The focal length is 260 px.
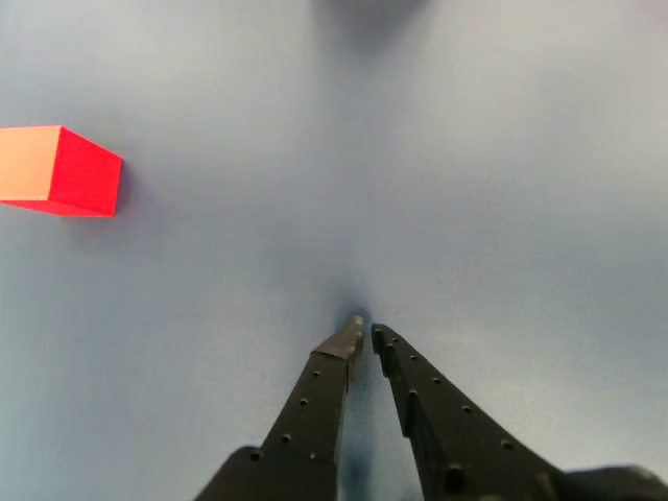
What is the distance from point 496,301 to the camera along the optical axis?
0.135 metres

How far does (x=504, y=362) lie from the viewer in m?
0.132

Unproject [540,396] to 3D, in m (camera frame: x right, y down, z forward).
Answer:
(0.109, 0.074, 0.130)

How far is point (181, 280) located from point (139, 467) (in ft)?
0.320

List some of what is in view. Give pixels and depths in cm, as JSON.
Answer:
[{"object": "red cube", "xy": [54, 170], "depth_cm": 11.7}, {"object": "grey mat", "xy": [502, 187], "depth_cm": 14.1}]

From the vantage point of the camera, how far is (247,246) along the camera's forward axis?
0.467 feet

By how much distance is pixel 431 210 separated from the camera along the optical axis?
5.56 inches

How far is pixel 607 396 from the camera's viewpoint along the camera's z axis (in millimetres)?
128

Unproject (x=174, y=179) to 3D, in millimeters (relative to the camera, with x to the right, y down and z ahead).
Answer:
(-87, -41, 148)

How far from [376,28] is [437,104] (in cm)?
6.1

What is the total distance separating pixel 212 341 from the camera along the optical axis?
0.455 ft

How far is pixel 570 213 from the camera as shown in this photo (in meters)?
0.138

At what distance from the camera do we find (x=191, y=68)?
15.4 centimetres

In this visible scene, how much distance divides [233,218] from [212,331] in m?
0.063

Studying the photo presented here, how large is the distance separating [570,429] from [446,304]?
0.285ft
